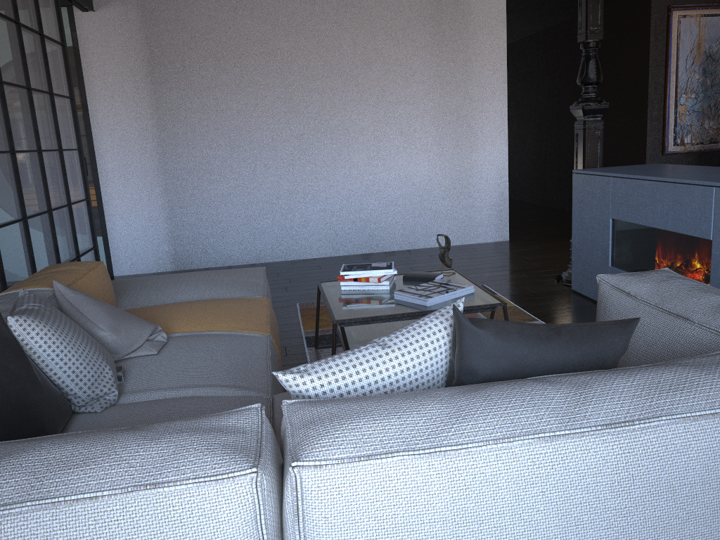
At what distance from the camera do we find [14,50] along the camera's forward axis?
11.9ft

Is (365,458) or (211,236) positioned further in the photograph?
(211,236)

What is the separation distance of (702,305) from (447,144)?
4.71 meters

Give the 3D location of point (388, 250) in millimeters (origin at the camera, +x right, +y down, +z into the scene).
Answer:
(288, -236, 6301)

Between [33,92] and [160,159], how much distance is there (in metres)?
1.93

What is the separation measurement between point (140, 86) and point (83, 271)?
332cm

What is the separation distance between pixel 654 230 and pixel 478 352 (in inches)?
98.0

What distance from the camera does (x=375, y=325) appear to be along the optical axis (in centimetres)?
320

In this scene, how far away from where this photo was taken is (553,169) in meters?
8.63

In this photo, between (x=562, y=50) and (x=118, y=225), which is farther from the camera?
(x=562, y=50)

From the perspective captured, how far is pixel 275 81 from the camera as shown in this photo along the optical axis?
19.1ft

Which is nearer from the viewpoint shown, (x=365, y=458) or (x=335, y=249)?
(x=365, y=458)

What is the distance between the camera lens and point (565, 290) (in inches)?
173

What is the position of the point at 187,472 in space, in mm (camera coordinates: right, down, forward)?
(-276, 318, 996)

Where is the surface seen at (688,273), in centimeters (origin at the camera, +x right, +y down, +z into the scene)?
(165, 0, 313)

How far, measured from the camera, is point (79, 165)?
468 cm

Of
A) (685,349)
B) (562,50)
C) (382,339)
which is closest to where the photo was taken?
(382,339)

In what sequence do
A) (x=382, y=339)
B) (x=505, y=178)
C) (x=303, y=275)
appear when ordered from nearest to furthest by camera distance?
(x=382, y=339) < (x=303, y=275) < (x=505, y=178)

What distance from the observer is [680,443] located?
1088 millimetres

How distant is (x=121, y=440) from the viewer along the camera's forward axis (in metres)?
1.08

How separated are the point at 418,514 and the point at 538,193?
8.69 meters

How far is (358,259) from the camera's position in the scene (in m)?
6.01

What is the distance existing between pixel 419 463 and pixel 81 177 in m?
4.41
